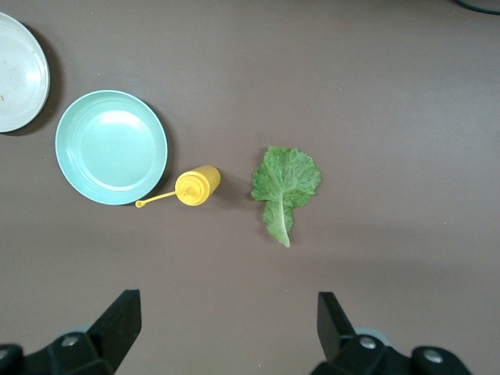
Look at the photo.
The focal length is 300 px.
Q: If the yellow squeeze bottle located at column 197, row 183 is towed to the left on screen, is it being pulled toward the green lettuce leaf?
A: no
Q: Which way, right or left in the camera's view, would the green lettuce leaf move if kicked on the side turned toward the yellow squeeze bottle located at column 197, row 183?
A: right
